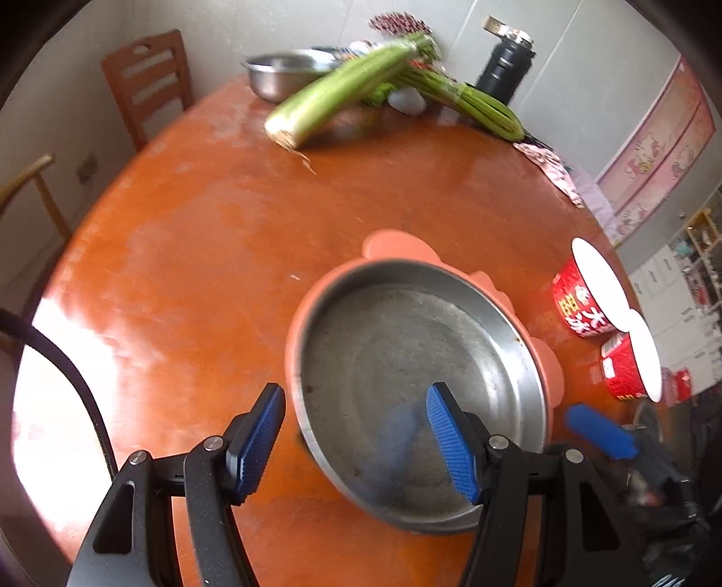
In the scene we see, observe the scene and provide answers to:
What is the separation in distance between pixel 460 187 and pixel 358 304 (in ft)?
0.782

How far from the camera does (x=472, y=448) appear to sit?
0.245ft

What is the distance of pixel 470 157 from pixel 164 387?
0.453 m

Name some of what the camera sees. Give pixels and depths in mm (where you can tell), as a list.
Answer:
- pink scalloped plate (397, 246): 161 mm
- steel bowl (280, 75)
- black flask (506, 63)
- round steel plate (406, 361): 139 mm

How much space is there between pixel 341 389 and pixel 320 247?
0.110m

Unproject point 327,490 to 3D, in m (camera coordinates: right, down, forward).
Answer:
(-0.015, 0.089, 0.121)

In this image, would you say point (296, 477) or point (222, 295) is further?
point (222, 295)

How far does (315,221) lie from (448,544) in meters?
0.240

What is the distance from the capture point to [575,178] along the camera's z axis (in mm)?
868

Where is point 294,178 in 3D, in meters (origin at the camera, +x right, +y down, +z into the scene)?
(-0.057, -0.123, 0.223)

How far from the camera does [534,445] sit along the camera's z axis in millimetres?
117

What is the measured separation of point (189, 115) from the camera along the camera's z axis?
0.259m

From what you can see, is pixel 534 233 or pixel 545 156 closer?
pixel 534 233

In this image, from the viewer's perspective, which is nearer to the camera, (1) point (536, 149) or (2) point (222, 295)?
(2) point (222, 295)

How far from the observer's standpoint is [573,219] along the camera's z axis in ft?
1.235

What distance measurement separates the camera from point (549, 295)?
23.7 cm

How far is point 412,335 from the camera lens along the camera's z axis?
14.7 cm

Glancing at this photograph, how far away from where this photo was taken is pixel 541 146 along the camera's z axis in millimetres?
483
